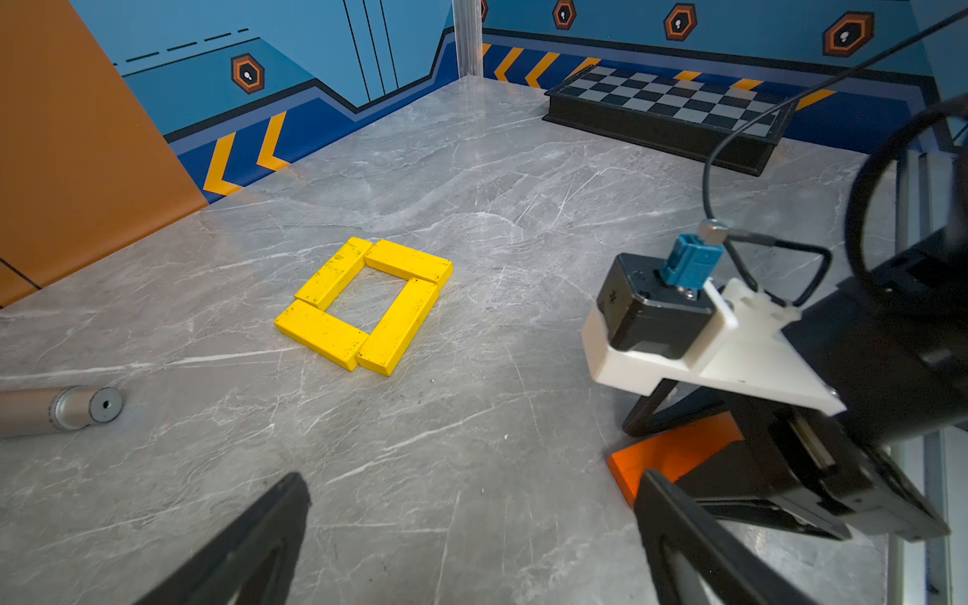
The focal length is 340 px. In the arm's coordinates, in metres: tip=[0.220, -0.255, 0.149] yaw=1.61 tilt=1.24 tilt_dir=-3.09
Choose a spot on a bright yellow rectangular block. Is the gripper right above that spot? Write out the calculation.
Bright yellow rectangular block: at (310, 326)
Where the gripper would land: (485, 570)
Gap right in the picture ≈ -0.150 m
Gap up in the picture ≈ 0.162 m
Picture right, in the arm's axes = (cos(yaw), sin(yaw)) = (cos(1.61), sin(1.61)) = (-0.039, 0.999)
Picture up, in the arm's axes = (-sin(yaw), cos(yaw)) = (-0.999, -0.039)
Move = gap right * picture right + gap up * picture up = -0.150 * (-0.039, 0.999) + 0.162 * (-0.999, -0.039) = (-0.156, -0.156) m
New position = tip + move = (0.220, -0.255) + (-0.156, -0.156) = (0.064, -0.411) m
Distance to move = sqrt((-0.156)^2 + (-0.156)^2) = 0.221 m
Lined up (within 0.02 m)? 0.221 >= 0.02, so no
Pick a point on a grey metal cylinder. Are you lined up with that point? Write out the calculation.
Grey metal cylinder: at (78, 404)
Where the gripper would land: (485, 570)
Gap right in the picture ≈ -0.300 m
Gap up in the picture ≈ 0.093 m
Picture right, in the arm's axes = (cos(yaw), sin(yaw)) = (cos(1.61), sin(1.61)) = (-0.039, 0.999)
Picture up, in the arm's axes = (-sin(yaw), cos(yaw)) = (-0.999, -0.039)
Move = gap right * picture right + gap up * picture up = -0.300 * (-0.039, 0.999) + 0.093 * (-0.999, -0.039) = (-0.081, -0.303) m
New position = tip + move = (0.220, -0.255) + (-0.081, -0.303) = (0.139, -0.558) m
Distance to move = sqrt((-0.081)^2 + (-0.303)^2) = 0.314 m
Lined up (within 0.02 m)? 0.314 >= 0.02, so no
